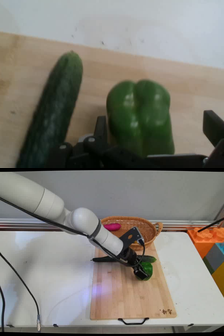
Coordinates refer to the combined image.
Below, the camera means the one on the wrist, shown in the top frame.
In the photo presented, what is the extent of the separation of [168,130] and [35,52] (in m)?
0.199

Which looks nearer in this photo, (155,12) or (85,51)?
(85,51)

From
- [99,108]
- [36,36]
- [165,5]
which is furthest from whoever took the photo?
[165,5]

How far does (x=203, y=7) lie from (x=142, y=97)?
0.782 ft

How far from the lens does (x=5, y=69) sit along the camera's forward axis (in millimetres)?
278

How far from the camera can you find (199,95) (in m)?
0.281

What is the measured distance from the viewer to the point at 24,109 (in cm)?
25.9

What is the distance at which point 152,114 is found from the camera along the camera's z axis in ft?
0.603

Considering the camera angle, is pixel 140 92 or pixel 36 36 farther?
pixel 36 36

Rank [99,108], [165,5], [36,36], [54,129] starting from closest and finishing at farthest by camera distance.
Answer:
1. [54,129]
2. [99,108]
3. [36,36]
4. [165,5]

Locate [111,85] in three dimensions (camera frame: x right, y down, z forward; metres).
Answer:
(-0.001, 0.002, 0.278)

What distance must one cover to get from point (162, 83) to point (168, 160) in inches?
7.21

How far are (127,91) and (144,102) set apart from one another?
1.9 cm

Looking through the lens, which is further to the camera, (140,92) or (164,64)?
(164,64)

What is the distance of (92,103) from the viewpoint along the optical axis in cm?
26.7

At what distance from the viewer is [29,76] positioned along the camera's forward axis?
0.908 feet

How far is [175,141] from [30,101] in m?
0.176

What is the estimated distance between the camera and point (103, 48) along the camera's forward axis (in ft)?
1.000

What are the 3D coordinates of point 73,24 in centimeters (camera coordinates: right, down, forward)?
(-5.6, -8.7, 32.0)

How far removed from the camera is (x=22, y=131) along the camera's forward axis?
248 millimetres

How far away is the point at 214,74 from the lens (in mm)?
296

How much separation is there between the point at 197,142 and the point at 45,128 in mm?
174

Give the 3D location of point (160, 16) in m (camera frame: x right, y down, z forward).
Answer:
(0.074, -0.103, 0.337)
